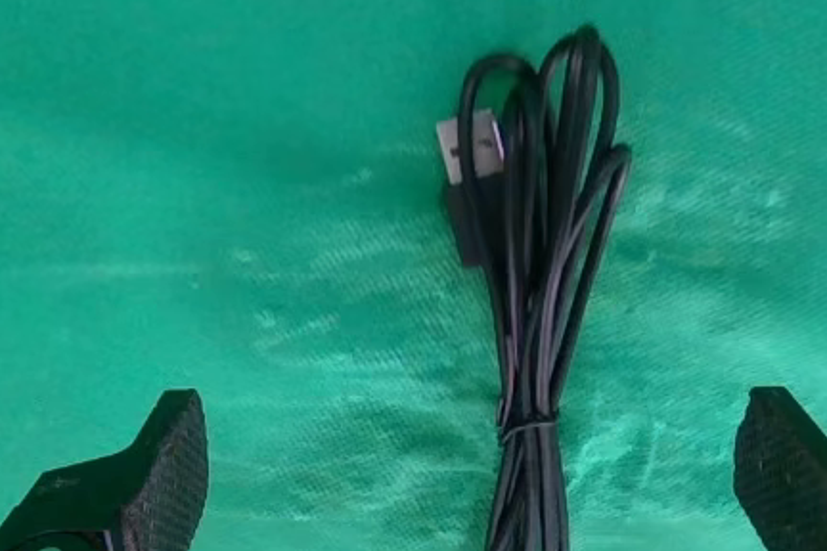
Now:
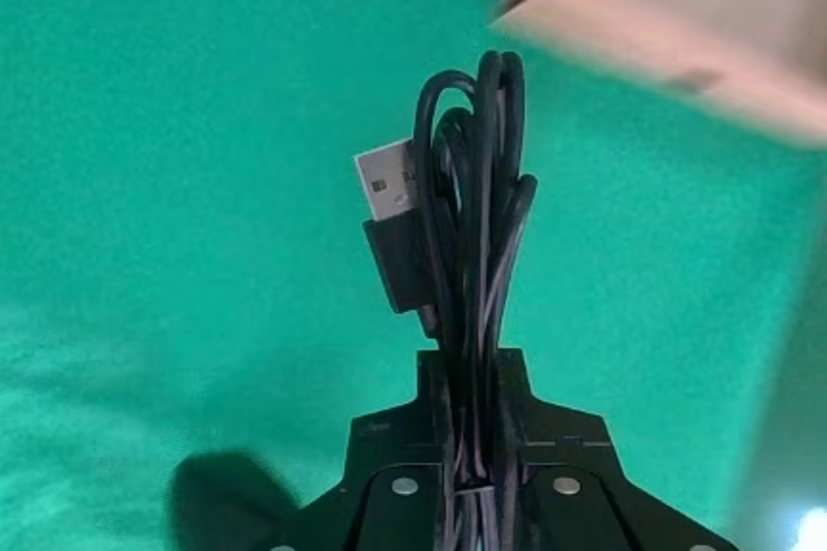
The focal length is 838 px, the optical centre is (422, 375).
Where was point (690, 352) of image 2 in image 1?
out of view
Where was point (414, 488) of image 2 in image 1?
on the gripper
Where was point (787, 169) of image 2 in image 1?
out of view
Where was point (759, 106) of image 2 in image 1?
out of view
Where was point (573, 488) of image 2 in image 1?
on the gripper
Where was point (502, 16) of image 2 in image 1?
out of view
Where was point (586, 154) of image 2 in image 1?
out of view
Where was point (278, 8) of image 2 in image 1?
out of view
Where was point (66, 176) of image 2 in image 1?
out of view
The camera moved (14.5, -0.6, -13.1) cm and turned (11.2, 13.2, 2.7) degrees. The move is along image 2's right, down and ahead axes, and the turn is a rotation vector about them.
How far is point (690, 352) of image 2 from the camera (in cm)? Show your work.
Same point in image 1: out of view, so can't triangulate
Depth by eye: about 40.1 cm
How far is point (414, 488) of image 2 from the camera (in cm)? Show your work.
Same point in image 1: it moves with the camera, so can't triangulate
Depth by eye: about 11.6 cm
